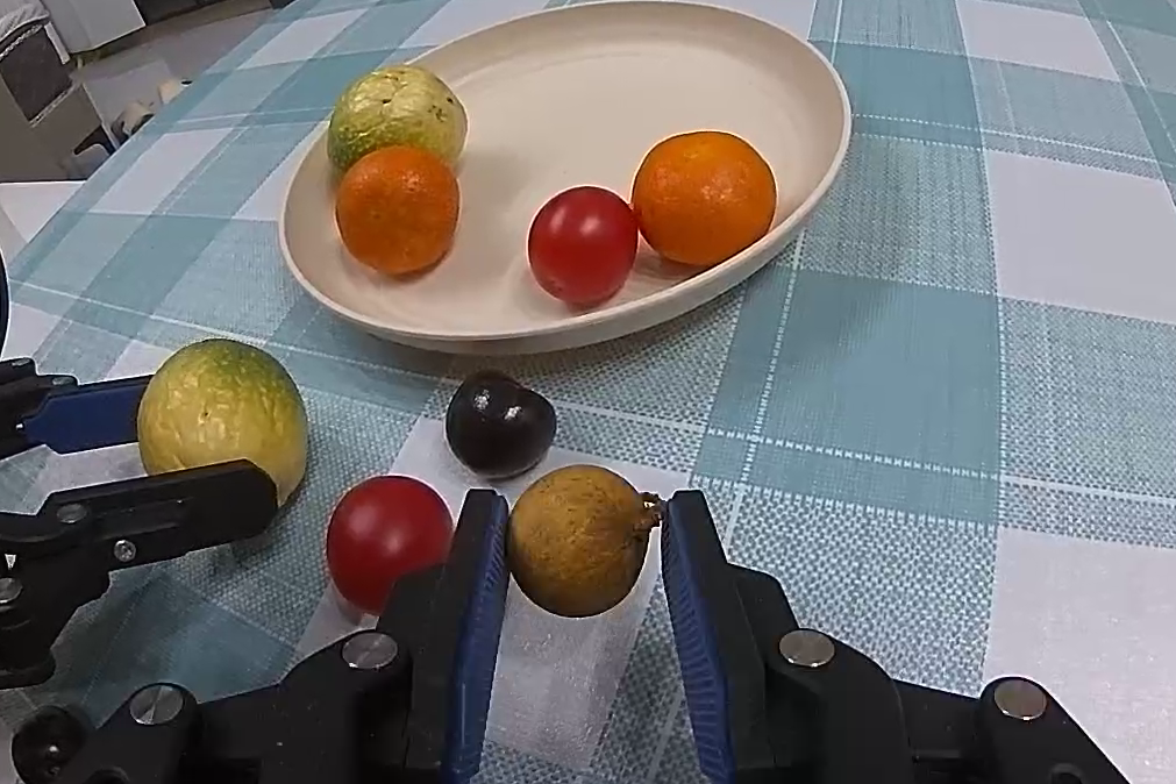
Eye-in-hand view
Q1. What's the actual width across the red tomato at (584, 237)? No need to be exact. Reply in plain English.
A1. It measures about 3 centimeters.

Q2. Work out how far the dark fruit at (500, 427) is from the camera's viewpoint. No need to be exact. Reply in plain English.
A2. I'd estimate 16 centimeters.

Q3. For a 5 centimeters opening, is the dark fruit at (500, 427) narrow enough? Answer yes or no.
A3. yes

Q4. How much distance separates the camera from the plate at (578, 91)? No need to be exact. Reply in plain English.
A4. I'd say 28 centimeters.

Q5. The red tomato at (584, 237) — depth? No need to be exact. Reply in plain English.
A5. The red tomato at (584, 237) sits about 18 centimeters away.

